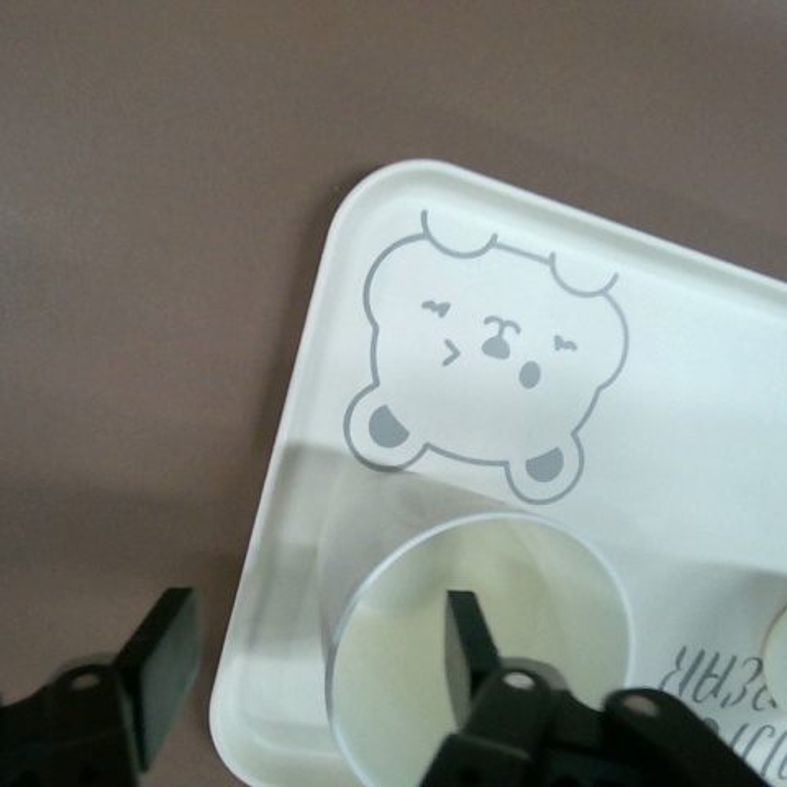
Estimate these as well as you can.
gripper to the cup at <402, 689> move?? left right up down fwd back
(A) right by 0.025 metres, up by 0.038 metres, forward by 0.044 metres
(B) right by 0.025 metres, down by 0.038 metres, forward by 0.044 metres
(C) left by 0.025 metres, down by 0.038 metres, forward by 0.044 metres
(D) left by 0.025 metres, up by 0.038 metres, forward by 0.044 metres
Answer: (B) right by 0.025 metres, down by 0.038 metres, forward by 0.044 metres
